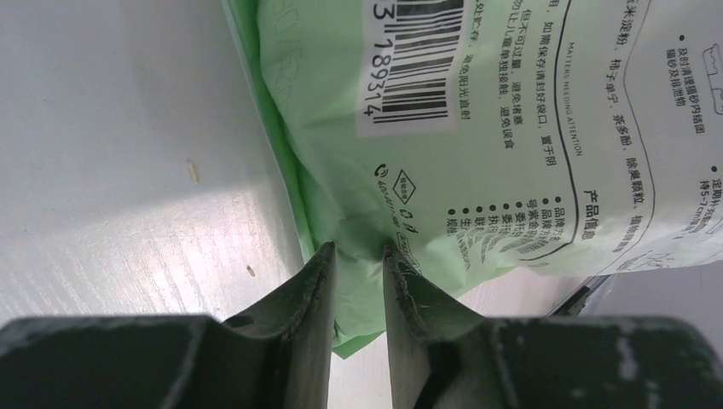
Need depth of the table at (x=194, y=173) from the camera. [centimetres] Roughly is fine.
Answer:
13
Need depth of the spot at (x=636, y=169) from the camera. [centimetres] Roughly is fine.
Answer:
13
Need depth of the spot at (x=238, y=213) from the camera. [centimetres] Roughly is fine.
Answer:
15
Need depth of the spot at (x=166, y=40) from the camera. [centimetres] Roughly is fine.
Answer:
11
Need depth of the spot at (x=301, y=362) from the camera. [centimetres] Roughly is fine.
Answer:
6
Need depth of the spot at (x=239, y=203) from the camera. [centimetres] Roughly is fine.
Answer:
15
